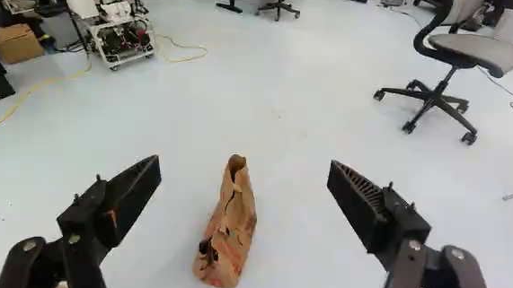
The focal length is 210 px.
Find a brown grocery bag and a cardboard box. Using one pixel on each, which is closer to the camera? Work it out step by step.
Brown grocery bag: at (224, 247), depth ≈ 68.7 cm
Cardboard box: at (16, 45), depth ≈ 197.6 cm
Compare the depths: 68.7 < 197.6
Closer to the camera: brown grocery bag
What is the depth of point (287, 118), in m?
1.520
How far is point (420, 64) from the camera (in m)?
2.285
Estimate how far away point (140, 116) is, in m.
1.486
